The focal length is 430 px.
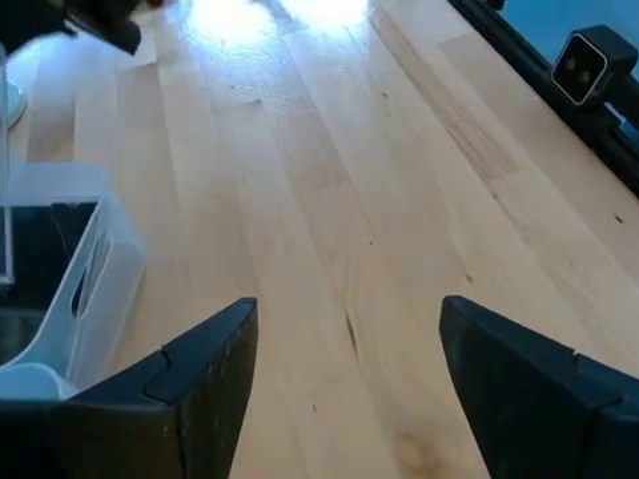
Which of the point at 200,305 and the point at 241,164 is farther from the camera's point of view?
the point at 241,164

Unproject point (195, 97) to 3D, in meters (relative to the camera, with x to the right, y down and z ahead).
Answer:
(-0.127, -0.144, 0.432)

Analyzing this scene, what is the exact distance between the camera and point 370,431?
248mm

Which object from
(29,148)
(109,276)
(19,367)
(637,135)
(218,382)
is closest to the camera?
(218,382)

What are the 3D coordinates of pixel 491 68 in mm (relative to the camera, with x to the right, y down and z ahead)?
(163, -162, 417)

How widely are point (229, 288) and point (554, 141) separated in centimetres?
28.6

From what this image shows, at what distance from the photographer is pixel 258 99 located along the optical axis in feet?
1.39

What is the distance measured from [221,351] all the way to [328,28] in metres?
0.48

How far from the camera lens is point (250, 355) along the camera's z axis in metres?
0.10

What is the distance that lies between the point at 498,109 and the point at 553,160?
0.07 m

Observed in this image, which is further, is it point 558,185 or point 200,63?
point 200,63

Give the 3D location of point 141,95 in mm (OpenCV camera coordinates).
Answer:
(-187, -151, 443)

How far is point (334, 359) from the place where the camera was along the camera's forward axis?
273mm

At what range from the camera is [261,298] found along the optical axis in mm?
301

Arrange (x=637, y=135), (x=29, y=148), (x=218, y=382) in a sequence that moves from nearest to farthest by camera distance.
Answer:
(x=218, y=382) → (x=637, y=135) → (x=29, y=148)

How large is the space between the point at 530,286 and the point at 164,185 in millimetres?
296

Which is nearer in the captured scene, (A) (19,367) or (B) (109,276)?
(A) (19,367)

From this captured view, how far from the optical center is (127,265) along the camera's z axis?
314mm

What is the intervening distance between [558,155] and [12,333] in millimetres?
437

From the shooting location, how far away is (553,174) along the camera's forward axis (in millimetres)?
341

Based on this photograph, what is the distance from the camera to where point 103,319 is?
0.29m

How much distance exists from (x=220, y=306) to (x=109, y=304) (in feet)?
0.26

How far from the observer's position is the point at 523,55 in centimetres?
41.5
